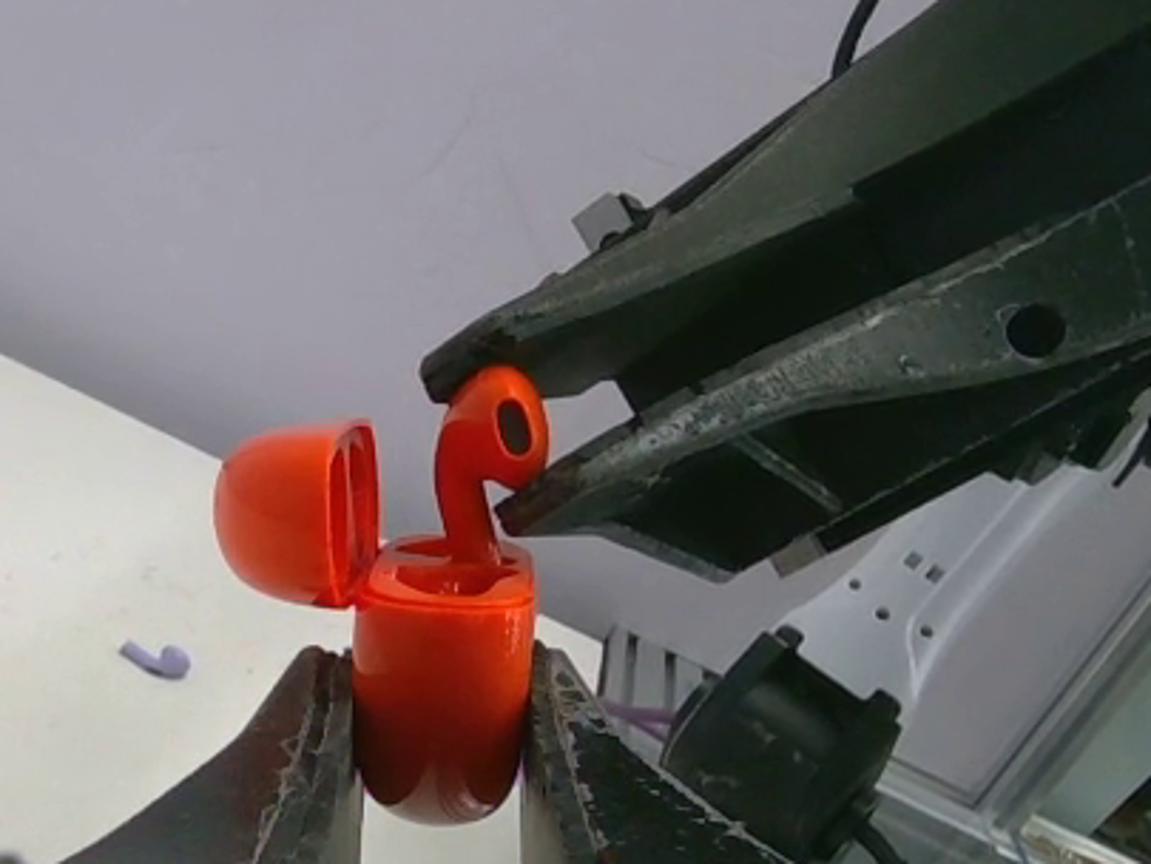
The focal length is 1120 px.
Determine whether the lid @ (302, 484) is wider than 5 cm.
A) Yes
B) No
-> B
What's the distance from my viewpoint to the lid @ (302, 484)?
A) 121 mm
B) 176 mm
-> A
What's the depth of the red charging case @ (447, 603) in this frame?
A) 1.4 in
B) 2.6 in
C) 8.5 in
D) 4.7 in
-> D
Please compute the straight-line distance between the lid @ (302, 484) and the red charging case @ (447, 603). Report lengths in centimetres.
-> 2.0 cm
